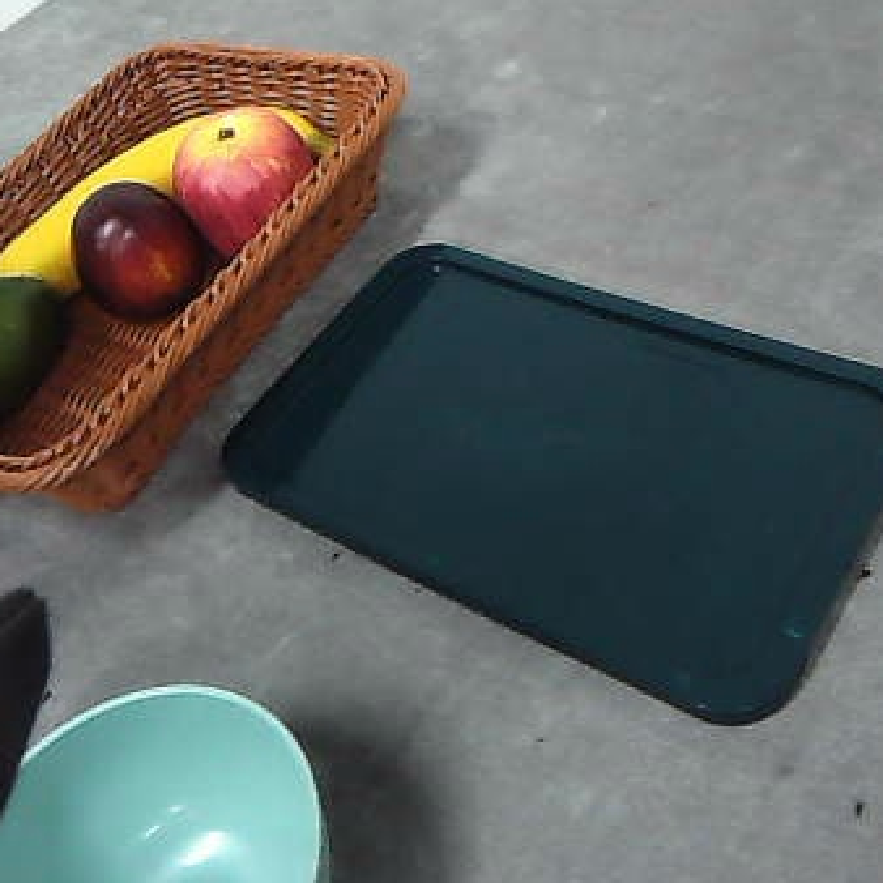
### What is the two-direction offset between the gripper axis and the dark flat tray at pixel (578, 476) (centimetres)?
4.0cm to the right, 15.3cm down.

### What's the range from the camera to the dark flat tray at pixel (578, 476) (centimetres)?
48.0cm.

